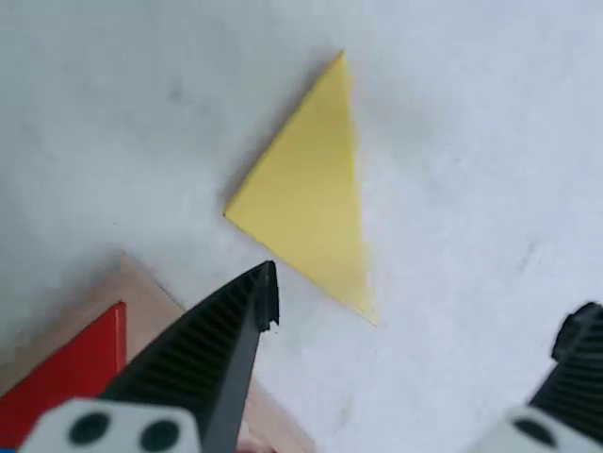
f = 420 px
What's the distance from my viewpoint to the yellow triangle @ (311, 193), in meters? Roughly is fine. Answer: 0.16 meters.
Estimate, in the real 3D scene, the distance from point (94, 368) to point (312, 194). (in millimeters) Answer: 114 millimeters.
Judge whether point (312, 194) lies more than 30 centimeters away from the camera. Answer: No.
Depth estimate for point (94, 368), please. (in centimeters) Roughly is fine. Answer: 17 centimeters.
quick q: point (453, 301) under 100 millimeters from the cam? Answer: No.
